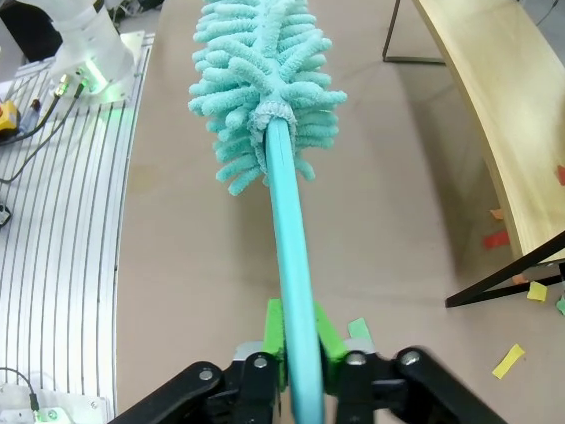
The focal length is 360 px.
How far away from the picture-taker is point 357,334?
38.1 cm

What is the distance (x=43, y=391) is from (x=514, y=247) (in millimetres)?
687

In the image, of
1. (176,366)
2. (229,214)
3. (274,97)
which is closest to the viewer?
(274,97)

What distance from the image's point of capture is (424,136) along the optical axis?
489 millimetres

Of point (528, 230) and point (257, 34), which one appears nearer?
point (257, 34)

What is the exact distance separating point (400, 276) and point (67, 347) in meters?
0.527

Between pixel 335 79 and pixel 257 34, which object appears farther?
pixel 335 79

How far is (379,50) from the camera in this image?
56.1cm

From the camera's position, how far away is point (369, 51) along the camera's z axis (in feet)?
1.837

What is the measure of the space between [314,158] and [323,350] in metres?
0.377

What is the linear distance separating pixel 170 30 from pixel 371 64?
0.369 meters

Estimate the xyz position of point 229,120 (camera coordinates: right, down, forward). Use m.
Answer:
(-0.024, -0.042, 0.163)

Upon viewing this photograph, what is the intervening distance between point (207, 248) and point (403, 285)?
238 mm

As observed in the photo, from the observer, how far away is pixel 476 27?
36.6 cm

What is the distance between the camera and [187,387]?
9.3cm

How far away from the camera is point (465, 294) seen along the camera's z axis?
343 mm

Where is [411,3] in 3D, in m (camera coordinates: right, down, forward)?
(0.266, -0.427, 0.623)

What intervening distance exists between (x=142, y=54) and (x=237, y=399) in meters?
0.847

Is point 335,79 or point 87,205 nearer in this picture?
point 335,79

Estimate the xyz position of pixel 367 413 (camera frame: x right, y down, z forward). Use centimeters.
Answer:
(2.2, 5.2, 8.1)

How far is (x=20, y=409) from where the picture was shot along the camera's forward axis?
435mm

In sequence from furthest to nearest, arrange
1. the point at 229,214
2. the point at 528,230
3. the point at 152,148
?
the point at 152,148 → the point at 229,214 → the point at 528,230

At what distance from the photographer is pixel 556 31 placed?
1.962 metres
